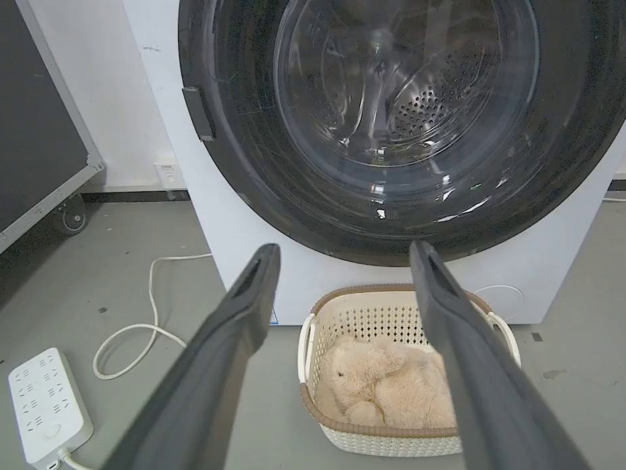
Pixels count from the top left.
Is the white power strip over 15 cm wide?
no
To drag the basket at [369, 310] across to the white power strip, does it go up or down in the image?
down
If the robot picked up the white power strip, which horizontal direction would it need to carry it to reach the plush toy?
right
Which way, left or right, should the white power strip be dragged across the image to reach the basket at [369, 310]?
right
